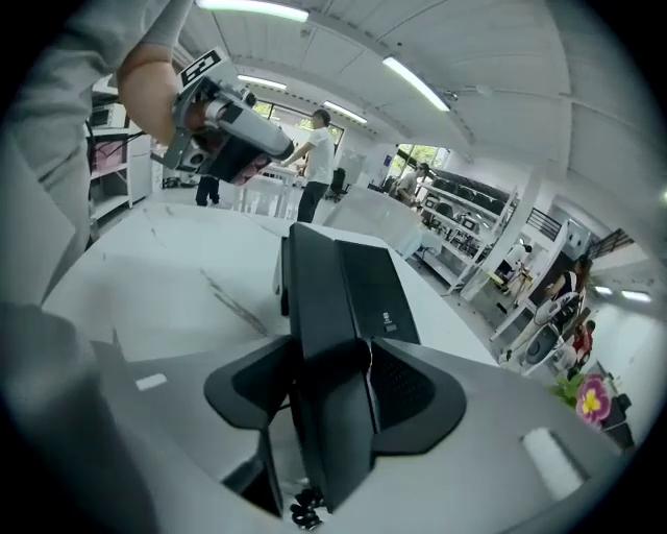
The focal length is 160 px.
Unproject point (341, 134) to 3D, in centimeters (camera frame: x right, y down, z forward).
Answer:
(28.8, -447.0, 457.7)

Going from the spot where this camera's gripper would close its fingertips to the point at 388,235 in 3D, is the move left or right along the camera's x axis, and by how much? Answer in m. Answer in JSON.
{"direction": "right", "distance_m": 0.241}

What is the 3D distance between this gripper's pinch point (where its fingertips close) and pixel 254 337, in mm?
98

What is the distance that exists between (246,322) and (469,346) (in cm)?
43.0

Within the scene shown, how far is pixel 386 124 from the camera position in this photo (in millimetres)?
3277

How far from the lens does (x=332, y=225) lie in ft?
2.79

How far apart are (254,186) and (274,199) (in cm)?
134.3

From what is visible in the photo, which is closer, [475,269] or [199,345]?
[199,345]

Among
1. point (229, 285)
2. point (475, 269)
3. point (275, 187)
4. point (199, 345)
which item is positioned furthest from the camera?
point (475, 269)

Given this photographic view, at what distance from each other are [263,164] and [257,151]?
24 millimetres

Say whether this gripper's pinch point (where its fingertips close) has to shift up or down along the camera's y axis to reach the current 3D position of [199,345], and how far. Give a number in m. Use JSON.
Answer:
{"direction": "down", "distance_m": 0.032}

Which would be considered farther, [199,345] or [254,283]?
[254,283]

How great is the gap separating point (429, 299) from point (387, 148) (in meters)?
6.63

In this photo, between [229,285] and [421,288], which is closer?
[229,285]

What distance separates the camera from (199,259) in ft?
0.66

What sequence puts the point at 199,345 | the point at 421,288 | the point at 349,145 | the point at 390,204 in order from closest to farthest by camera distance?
the point at 199,345
the point at 421,288
the point at 390,204
the point at 349,145

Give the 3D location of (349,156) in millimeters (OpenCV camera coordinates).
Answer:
(581, -3693, 4889)

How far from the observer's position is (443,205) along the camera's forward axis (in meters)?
2.53

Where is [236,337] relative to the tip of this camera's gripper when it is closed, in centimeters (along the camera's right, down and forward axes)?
(-9.8, 2.8, 3.8)

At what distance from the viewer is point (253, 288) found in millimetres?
203

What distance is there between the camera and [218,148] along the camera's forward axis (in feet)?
0.44

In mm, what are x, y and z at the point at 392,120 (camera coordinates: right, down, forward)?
(1544, -3698, 3119)

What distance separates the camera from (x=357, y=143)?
4759 mm

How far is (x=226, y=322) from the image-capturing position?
0.499 feet

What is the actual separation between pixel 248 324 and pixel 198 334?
0.186ft

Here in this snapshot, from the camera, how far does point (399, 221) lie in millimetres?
620

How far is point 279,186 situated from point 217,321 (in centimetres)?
178.8
